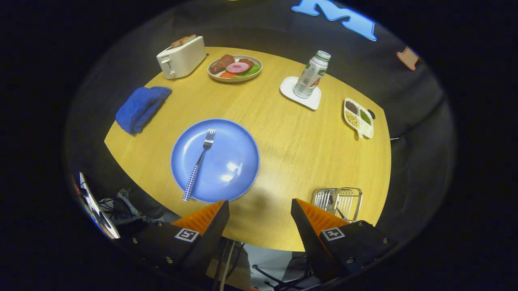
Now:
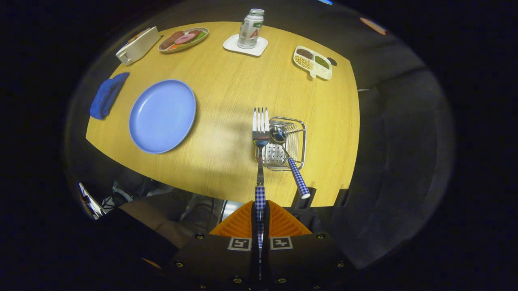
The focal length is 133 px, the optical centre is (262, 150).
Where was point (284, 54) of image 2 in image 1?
[335, 108]
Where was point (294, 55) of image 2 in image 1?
[344, 111]
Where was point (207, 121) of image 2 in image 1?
[266, 178]
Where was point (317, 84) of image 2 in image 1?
[362, 143]
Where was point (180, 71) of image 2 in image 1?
[236, 110]
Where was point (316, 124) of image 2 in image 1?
[359, 184]
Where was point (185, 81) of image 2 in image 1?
[244, 126]
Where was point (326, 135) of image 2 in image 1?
[365, 193]
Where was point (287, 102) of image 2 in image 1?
[339, 163]
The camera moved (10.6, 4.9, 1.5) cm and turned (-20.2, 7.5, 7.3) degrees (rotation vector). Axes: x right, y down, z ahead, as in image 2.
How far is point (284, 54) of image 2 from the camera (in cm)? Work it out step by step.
In image 1: (335, 108)
Lens distortion: too large to triangulate
Depth by eye ≈ 33.5 cm
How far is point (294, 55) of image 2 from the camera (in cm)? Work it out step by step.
In image 1: (344, 111)
Lens distortion: too large to triangulate
Depth by eye ≈ 32.8 cm
